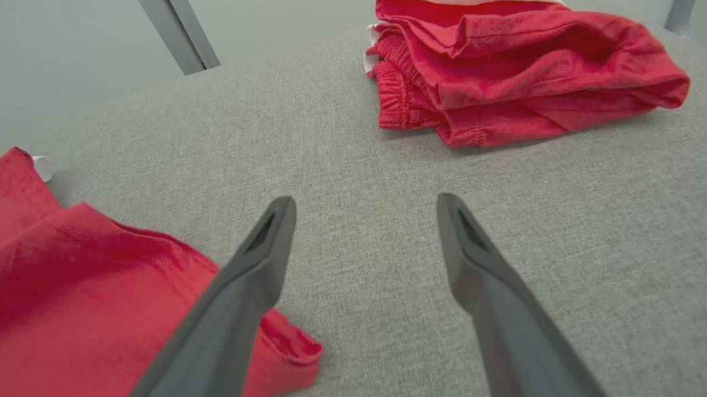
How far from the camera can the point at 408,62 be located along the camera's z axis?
8.49 inches

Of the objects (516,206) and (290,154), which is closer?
(516,206)

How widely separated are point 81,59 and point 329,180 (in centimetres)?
70.1

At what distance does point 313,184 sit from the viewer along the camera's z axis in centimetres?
21.5

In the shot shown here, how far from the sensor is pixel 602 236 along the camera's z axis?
0.164 meters

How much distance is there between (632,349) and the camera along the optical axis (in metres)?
0.134

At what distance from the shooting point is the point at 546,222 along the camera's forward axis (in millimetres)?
172

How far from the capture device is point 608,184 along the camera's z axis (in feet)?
0.590

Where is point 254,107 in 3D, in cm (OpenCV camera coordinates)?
(-8.3, -7.6, 29.0)

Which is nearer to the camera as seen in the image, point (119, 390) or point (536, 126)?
point (119, 390)

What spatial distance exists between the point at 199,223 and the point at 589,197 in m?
0.215

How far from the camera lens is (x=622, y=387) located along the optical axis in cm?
12.7

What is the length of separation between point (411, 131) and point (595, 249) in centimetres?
12.1

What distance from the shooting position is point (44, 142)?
1.115ft

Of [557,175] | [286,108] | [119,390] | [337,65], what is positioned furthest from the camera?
[337,65]

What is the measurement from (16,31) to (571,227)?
0.874m

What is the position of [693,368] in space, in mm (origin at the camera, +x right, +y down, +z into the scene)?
(123, 62, 125)

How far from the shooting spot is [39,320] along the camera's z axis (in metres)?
0.181

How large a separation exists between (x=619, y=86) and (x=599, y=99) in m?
0.015

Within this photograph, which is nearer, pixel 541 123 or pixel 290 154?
pixel 541 123

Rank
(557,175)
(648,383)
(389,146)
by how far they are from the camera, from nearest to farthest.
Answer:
1. (648,383)
2. (557,175)
3. (389,146)

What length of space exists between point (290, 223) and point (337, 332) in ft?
0.251

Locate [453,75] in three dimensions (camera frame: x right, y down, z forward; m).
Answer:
(0.053, -0.065, 0.185)
